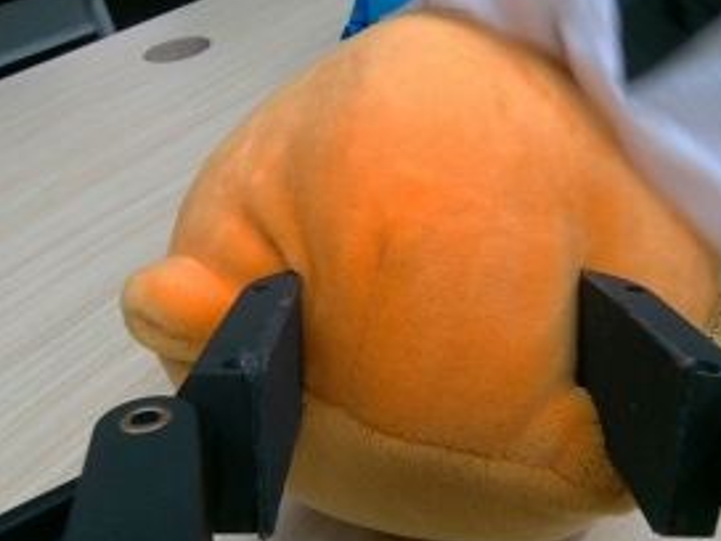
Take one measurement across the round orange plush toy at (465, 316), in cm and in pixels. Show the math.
True size: about 8.4 cm
Edge pixels: (253, 117), (603, 445)
Size in pixels = sqrt((603 - 253)^2 + (445 - 117)^2) = 480 px
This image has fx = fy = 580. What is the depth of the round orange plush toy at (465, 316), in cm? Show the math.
Depth = focal length * true size / size in pixels = 580 * 8.4 / 480 = 10.2 cm
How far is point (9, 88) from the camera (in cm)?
40.1
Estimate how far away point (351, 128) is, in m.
0.111
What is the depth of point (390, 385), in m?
0.089
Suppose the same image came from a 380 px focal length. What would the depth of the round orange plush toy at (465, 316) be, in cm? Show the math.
Depth = focal length * true size / size in pixels = 380 * 8.4 / 480 = 6.7 cm
